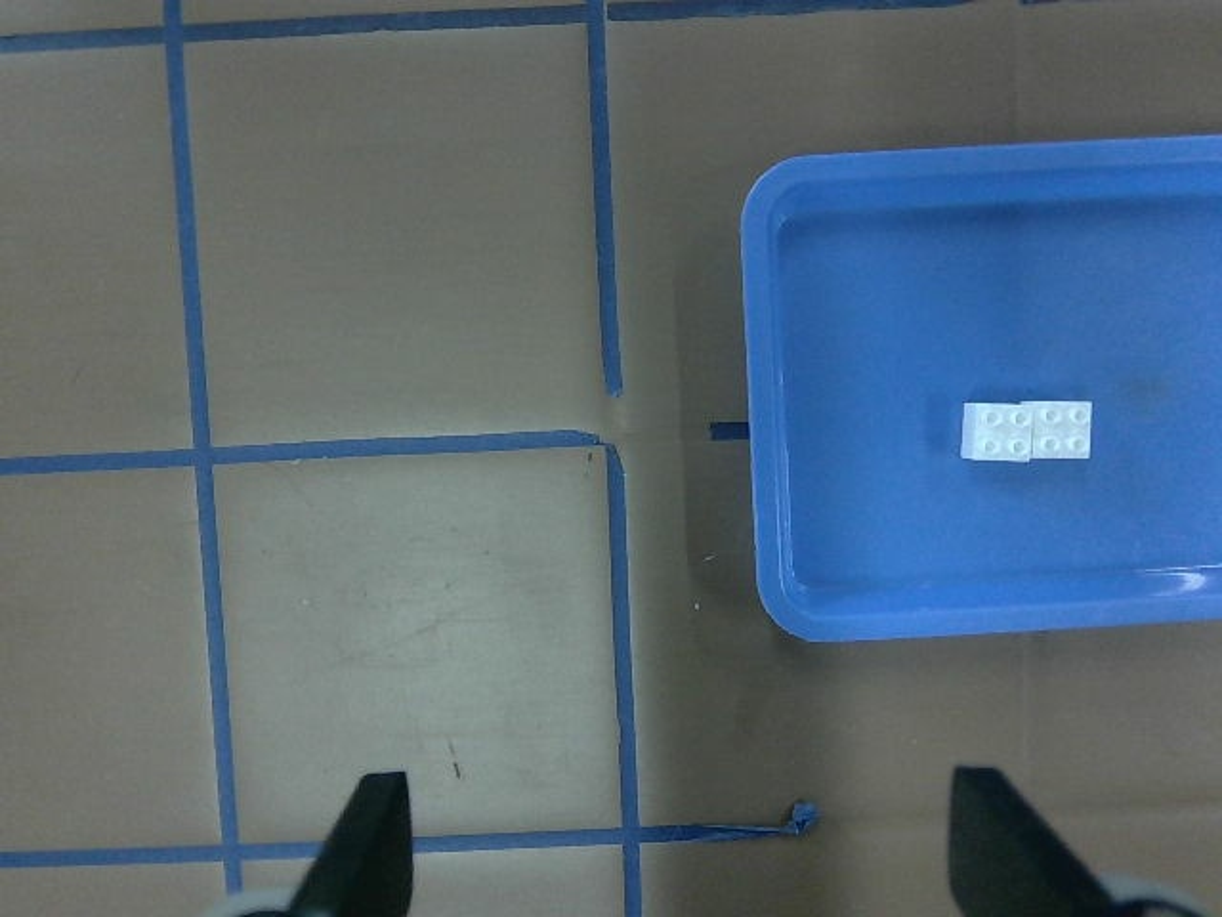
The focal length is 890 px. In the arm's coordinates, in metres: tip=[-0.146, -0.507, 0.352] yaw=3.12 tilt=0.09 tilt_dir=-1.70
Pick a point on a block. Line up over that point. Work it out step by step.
Block: pixel (995, 428)
Going straight down, the gripper lands at: (637, 546)
Offset right in the image ≈ 0.200 m
Offset up in the image ≈ 0.064 m
Image right, in the arm's axes = (cos(yaw), sin(yaw)) = (cos(3.12), sin(3.12)) = (-1.000, 0.022)
Image up, in the arm's axes = (-sin(yaw), cos(yaw)) = (-0.022, -1.000)
Move = offset right × image right + offset up × image up = 0.200 × (-1.000, 0.022) + 0.064 × (-0.022, -1.000) = (-0.201, -0.060) m
New position = tip + move = (-0.146, -0.507) + (-0.201, -0.060) = (-0.347, -0.567) m
Length of the move = √((-0.201)² + (-0.060)²) = 0.210 m
Already lined up (within 0.02 m)? 0.210 ≥ 0.02, so no
